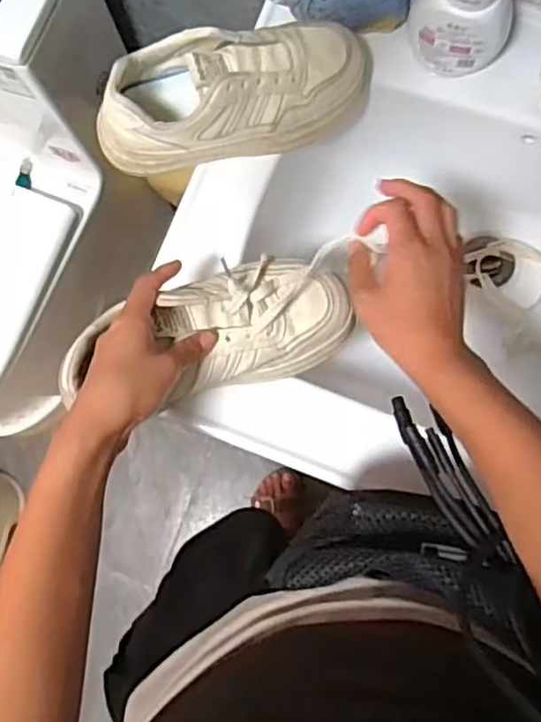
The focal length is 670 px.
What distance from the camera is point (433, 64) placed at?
59.0 cm

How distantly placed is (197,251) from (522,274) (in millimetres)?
354

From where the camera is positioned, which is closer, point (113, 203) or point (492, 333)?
point (492, 333)

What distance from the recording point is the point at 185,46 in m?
0.522

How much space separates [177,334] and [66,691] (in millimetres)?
231

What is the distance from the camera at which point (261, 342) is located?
0.514m

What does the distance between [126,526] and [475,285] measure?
32.69 inches

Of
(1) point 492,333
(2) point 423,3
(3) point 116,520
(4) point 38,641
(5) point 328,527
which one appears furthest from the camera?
(3) point 116,520

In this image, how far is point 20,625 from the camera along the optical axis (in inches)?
14.60

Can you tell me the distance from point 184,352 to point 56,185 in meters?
0.602

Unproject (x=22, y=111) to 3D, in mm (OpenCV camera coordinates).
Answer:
(-352, -354, 906)

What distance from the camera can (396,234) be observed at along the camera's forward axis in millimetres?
452

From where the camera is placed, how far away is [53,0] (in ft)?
2.152

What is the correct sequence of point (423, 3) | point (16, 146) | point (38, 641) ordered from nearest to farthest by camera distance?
point (38, 641), point (423, 3), point (16, 146)

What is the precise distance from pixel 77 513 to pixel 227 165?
0.342 metres

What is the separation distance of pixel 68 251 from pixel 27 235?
0.379ft

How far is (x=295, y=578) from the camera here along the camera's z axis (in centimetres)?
42.2

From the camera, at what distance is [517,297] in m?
0.721

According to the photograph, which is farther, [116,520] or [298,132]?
[116,520]

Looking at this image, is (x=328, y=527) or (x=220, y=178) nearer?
(x=328, y=527)

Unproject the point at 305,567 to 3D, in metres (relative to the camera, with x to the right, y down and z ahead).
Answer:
(0.021, 0.122, 0.423)

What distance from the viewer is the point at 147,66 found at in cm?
52.2

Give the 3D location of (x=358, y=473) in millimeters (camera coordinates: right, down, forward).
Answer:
(70, 88, 558)
